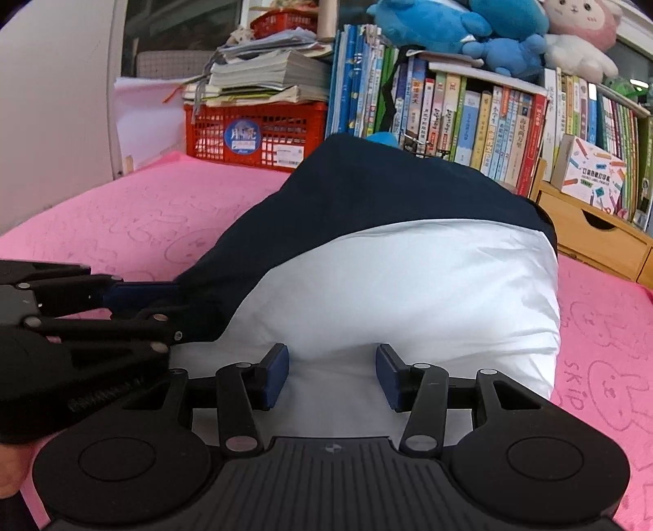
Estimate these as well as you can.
How far back from the lens is the spot at pixel (x=154, y=242)? A rough figure will do. Looking through the camera, the spot at pixel (x=154, y=242) is about 28 cm away.
How far is the spot at pixel (x=415, y=104) from the spot at pixel (x=382, y=27)? A rough figure will do. Measured in 3D, the distance from the spot at pixel (x=415, y=104) to the spot at pixel (x=382, y=27) is 15 cm.
The spot at pixel (x=580, y=221) and the spot at pixel (x=448, y=343): which one is nearer to the camera? Weighing the spot at pixel (x=580, y=221) against the spot at pixel (x=448, y=343) for camera distance, the nearer is the spot at pixel (x=448, y=343).
What is the depth value of the spot at pixel (x=450, y=142)? A rough figure will do. From the lens, the spot at pixel (x=450, y=142) is about 44 cm away.
What's the distance from my viewpoint to the spot at pixel (x=382, y=27)? A rough figure will do. The spot at pixel (x=382, y=27) sits 37 cm from the camera.
